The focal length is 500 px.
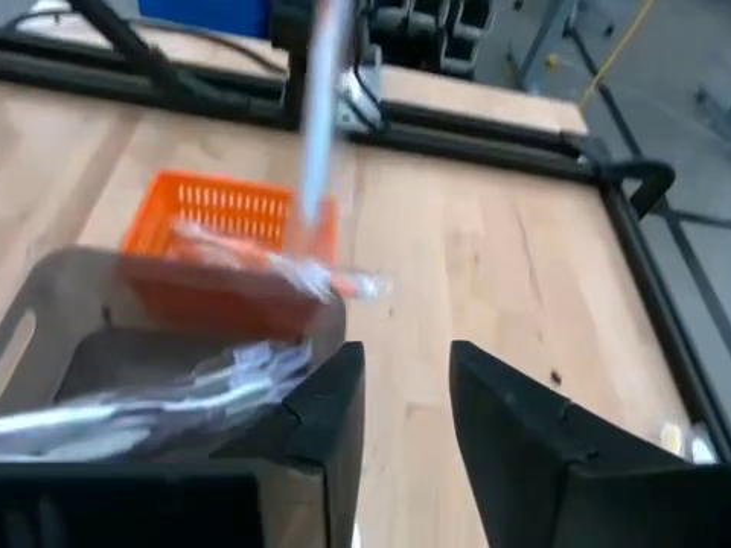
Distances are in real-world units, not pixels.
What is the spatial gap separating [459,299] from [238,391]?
0.225 m

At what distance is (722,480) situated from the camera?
0.120 ft

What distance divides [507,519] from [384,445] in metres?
0.293

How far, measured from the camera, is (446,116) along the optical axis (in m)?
0.602

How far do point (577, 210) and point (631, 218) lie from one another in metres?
0.056

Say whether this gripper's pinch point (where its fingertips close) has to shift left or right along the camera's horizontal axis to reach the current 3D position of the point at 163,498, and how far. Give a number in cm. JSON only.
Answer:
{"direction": "left", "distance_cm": 2.3}

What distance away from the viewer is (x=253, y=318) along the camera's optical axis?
14.56 inches

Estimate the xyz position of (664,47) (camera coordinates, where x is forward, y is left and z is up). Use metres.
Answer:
(3.176, -1.929, 1.459)

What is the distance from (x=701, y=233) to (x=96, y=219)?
88.25 inches

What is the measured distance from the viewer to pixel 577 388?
0.418 meters

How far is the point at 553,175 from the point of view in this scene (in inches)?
23.46

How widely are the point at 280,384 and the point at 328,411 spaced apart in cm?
28.9

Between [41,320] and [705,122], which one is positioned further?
[705,122]

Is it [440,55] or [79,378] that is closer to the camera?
[79,378]

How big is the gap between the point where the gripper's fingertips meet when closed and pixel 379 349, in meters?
0.298

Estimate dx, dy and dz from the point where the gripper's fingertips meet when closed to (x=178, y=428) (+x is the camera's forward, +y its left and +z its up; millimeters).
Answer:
(202, 128, -80)

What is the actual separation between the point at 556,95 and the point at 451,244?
236.2cm

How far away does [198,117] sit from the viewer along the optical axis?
53.9 cm

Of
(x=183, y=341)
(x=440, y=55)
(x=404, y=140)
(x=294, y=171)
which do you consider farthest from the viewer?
(x=440, y=55)

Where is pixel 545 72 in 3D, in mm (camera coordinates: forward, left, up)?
(2635, -964, 1079)

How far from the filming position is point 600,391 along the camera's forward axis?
0.420m

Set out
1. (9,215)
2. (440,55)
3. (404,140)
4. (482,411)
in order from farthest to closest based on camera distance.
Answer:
(440,55), (404,140), (9,215), (482,411)

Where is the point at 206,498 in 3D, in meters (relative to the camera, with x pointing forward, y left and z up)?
(0.035, 0.011, -0.016)

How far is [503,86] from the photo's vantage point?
238.8 cm

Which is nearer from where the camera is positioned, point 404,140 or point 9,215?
point 9,215

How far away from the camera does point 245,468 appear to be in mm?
34

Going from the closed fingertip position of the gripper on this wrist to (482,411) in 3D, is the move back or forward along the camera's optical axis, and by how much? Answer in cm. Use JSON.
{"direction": "back", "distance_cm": 2.5}
